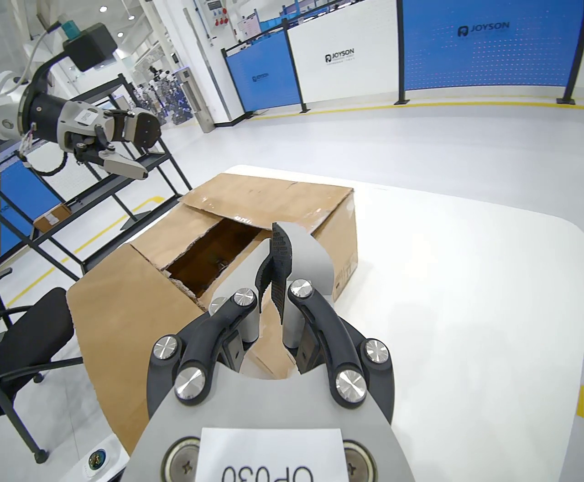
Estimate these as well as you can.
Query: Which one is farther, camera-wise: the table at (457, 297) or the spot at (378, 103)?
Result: spot at (378, 103)
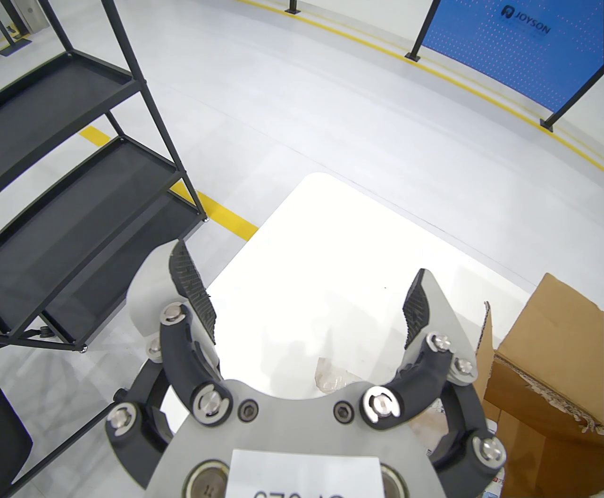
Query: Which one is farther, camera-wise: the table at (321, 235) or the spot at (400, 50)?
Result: spot at (400, 50)
